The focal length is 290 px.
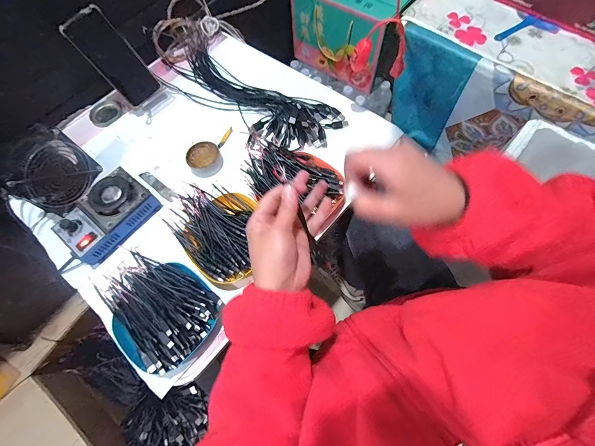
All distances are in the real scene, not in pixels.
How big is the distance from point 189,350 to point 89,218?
0.28 metres

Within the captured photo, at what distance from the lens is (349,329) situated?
391 mm

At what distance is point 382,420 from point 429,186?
8.07 inches

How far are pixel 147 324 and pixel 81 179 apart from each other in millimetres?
322

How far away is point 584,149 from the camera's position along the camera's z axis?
1.921ft

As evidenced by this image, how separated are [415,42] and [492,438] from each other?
29.24 inches

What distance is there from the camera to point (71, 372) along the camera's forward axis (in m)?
0.73

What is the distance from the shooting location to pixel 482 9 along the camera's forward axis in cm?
67.2

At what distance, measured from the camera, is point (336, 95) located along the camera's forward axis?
613 millimetres

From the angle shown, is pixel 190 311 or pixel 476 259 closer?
pixel 476 259

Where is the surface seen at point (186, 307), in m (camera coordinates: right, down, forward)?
(-0.160, 0.122, 0.423)

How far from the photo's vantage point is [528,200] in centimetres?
27.9

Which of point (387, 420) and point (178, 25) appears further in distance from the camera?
point (178, 25)

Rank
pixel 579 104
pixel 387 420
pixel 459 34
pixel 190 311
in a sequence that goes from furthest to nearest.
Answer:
pixel 459 34 → pixel 579 104 → pixel 190 311 → pixel 387 420

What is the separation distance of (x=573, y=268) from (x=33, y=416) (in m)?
1.73

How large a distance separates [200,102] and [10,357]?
103.7 cm

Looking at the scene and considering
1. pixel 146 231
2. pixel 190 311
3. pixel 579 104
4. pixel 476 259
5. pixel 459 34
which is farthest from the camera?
pixel 459 34

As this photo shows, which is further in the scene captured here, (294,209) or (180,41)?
(180,41)

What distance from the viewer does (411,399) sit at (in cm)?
24.5

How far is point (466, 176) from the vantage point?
0.28 metres

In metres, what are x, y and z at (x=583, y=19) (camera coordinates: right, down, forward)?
(0.586, -0.416, 0.601)

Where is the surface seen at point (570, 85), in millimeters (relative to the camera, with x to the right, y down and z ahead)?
(531, -267, 570)

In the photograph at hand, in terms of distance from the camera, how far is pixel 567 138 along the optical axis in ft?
1.95
